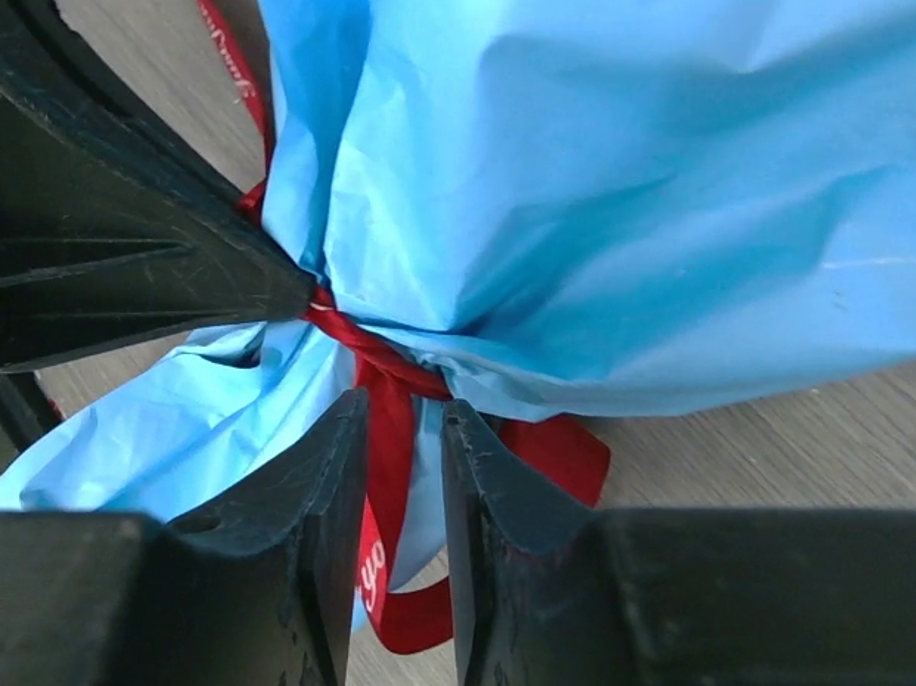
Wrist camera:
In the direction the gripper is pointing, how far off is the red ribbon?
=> 1.3 centimeters
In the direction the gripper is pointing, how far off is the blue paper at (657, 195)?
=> 1.9 centimeters
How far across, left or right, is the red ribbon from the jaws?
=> 4.4 centimeters right
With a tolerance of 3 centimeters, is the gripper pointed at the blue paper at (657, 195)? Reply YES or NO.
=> NO
